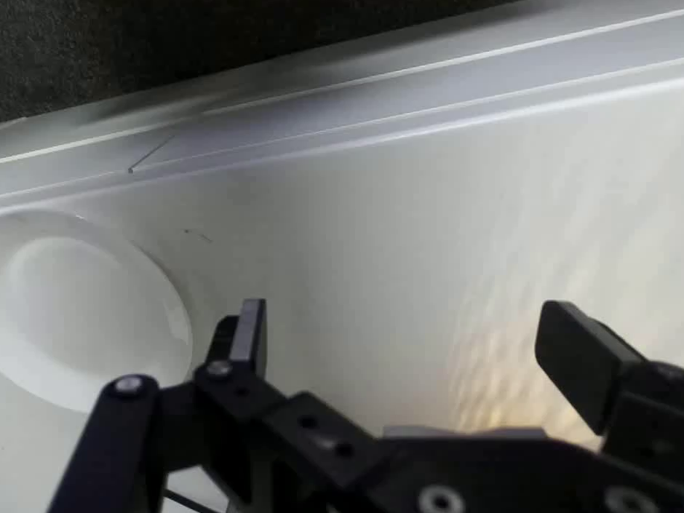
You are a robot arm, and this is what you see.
- Pixel (570, 498) vs pixel (518, 215), which is nearer the lens?
= pixel (570, 498)
- Which lies at a shorter distance from the camera: pixel (431, 158) or pixel (90, 307)?
= pixel (431, 158)
- What's the distance to pixel (649, 235) from the camera position? Report lengths in centimeters. Roughly is fine.
= 32
